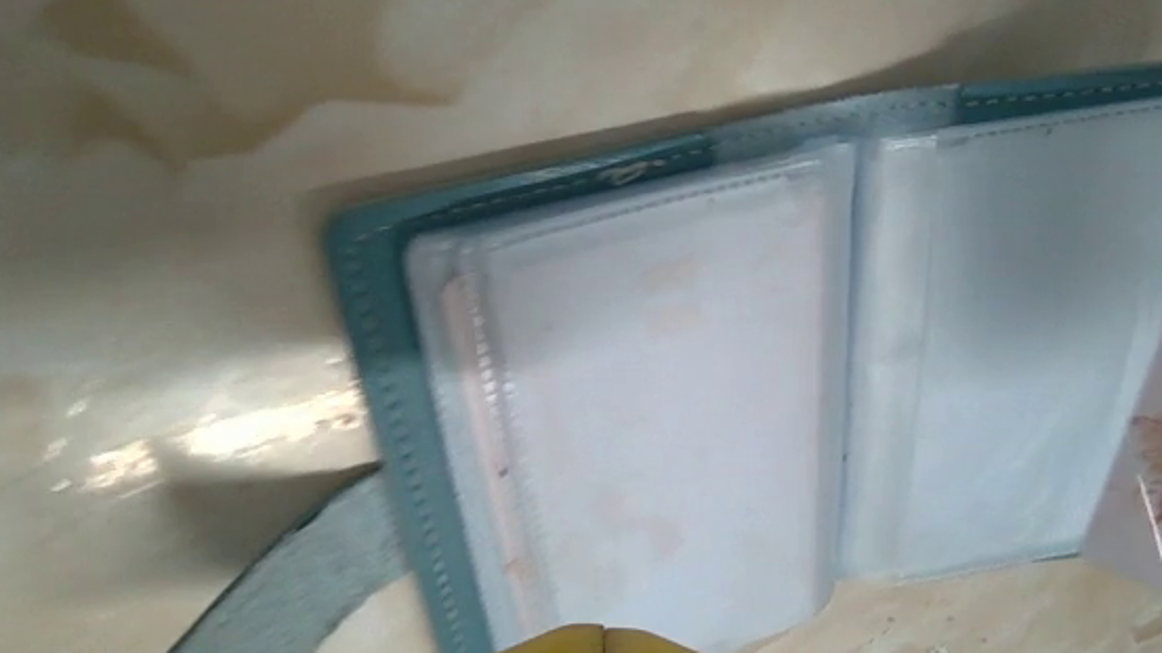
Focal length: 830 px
Q1. Width of the card holder @ x=637, y=349 please. Give it in centimeters.
A1. approximately 6.9 cm

